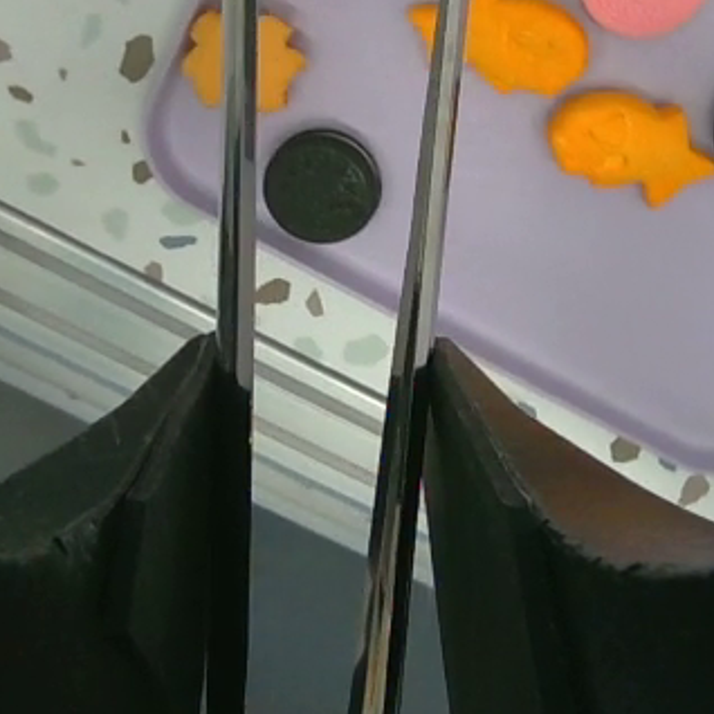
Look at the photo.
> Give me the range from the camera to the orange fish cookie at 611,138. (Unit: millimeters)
316
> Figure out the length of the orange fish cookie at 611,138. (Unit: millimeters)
64
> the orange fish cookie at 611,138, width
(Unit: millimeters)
31
